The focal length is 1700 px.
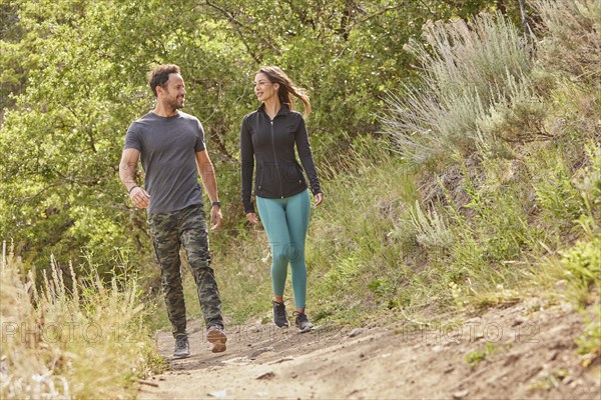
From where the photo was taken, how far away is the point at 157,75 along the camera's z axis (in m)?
13.8

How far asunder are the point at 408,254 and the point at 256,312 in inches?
177

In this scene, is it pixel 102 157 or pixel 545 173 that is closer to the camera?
pixel 545 173

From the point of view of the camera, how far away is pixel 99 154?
35.2 metres

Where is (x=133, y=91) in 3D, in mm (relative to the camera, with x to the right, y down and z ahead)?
(-2854, -1860, 29016)

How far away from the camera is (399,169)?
19625mm

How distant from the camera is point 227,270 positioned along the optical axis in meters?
26.8

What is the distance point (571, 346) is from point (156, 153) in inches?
232

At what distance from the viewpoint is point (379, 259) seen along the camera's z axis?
17128 millimetres

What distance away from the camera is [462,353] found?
939cm

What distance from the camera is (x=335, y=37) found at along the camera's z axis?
2572 centimetres

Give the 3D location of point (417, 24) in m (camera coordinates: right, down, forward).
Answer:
(1.53, -2.31, 22.24)

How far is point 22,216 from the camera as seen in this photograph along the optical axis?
40.9 m

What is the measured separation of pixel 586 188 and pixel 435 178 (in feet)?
22.1

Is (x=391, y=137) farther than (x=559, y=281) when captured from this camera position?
Yes

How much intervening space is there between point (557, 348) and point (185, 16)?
18872mm

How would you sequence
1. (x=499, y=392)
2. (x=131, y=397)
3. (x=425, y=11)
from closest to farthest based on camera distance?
(x=499, y=392) → (x=131, y=397) → (x=425, y=11)

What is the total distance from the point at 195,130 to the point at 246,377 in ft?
11.4

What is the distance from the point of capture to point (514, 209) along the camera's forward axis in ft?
43.8

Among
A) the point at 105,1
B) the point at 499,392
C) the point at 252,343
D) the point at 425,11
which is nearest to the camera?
the point at 499,392

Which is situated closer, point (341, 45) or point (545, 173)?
point (545, 173)

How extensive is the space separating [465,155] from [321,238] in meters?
4.32

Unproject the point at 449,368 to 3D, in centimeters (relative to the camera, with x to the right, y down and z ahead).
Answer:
(80, 91, 910)
